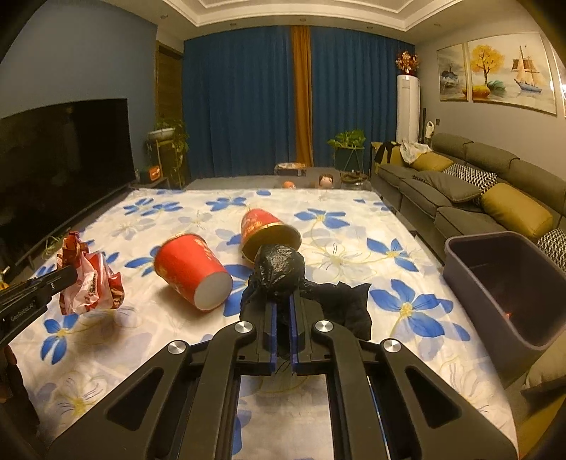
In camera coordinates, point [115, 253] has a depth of 1.0 feet.
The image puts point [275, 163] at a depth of 10.6 feet.
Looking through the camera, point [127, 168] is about 5.1 feet away.
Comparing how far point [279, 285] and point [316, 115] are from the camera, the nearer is point [279, 285].
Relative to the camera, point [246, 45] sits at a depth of 7.6 feet.
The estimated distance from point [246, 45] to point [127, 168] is 8.0 feet.
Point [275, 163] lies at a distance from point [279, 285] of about 10.8 feet.
